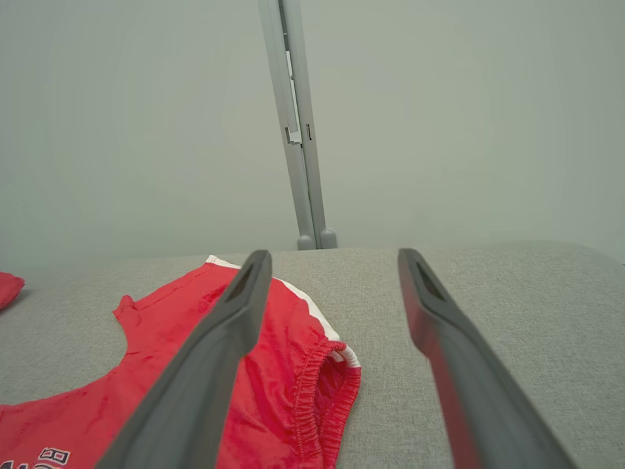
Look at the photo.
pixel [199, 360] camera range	6.6 centimeters
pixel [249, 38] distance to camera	60.2 centimeters
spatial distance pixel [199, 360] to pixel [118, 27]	78.1 centimeters
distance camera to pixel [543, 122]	62.4 centimeters
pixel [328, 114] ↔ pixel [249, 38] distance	20.6 centimeters
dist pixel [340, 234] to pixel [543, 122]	49.0 centimeters
